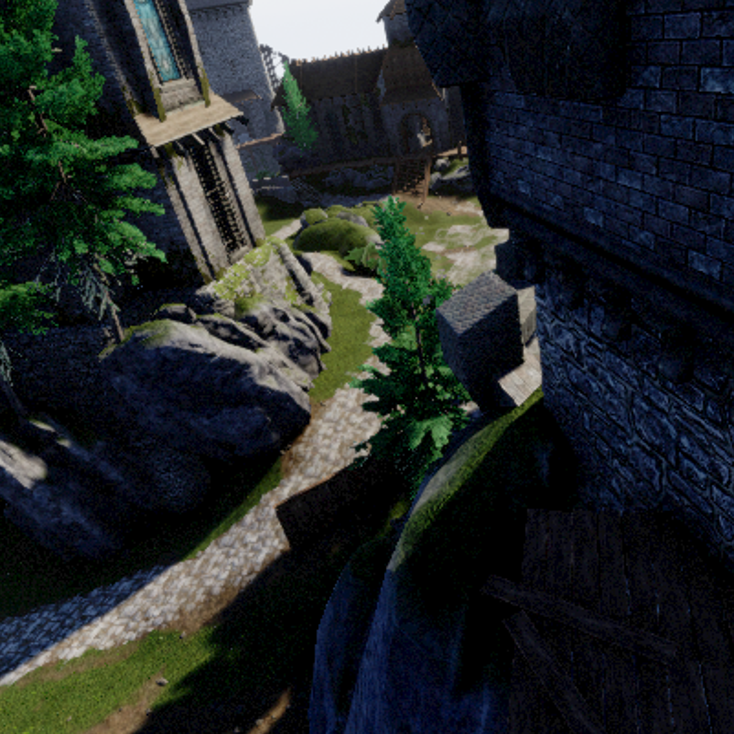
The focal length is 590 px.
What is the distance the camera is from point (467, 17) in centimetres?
649

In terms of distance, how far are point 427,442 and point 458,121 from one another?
4833 cm

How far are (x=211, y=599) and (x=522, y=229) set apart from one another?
1869 centimetres

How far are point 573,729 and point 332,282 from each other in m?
34.1

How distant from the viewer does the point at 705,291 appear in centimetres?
396

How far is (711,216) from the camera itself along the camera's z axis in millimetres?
3782

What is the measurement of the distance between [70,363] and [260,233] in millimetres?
10275

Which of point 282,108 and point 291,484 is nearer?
point 291,484

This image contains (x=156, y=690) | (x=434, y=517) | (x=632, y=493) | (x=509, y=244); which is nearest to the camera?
(x=632, y=493)

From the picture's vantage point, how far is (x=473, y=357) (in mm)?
10632

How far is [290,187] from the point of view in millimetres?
58297

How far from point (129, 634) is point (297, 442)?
8.98 meters

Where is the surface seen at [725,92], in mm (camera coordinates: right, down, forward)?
(2212, -1687, 3383)

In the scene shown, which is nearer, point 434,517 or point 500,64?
point 500,64

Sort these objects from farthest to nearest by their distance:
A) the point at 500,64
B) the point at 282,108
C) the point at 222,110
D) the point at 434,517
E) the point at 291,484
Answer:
the point at 282,108 > the point at 222,110 > the point at 291,484 > the point at 434,517 > the point at 500,64

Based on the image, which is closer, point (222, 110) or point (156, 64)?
point (156, 64)

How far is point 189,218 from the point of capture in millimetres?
25295

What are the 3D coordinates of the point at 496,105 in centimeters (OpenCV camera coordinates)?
(153, -299, 668)

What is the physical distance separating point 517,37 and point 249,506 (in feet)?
71.0

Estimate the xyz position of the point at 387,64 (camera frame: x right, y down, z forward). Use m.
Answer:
(2.32, -27.85, 55.60)

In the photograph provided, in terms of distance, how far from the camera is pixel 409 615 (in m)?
7.98

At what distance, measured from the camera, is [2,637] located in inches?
905

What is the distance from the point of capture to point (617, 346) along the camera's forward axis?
21.2 feet
